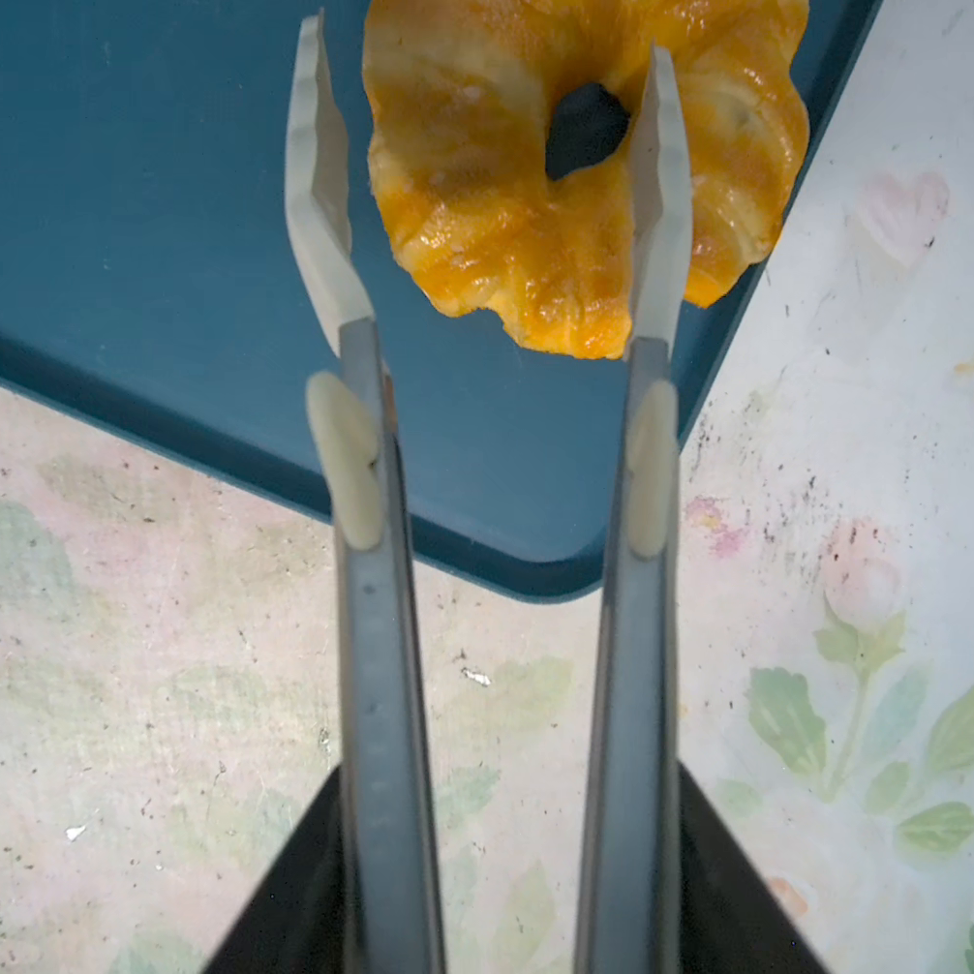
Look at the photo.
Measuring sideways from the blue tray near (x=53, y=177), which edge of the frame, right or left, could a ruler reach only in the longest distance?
right
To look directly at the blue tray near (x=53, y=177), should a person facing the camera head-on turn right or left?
right
